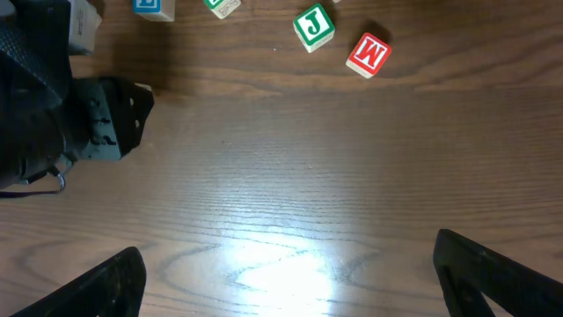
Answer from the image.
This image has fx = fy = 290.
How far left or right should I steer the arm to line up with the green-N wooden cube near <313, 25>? right: 3.2 cm
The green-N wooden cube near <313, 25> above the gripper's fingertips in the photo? yes
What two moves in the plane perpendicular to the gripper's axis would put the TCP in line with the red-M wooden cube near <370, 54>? right: 8.5 cm / up: 4.8 cm
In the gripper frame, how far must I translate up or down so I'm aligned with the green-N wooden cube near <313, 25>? up: 7.2 cm
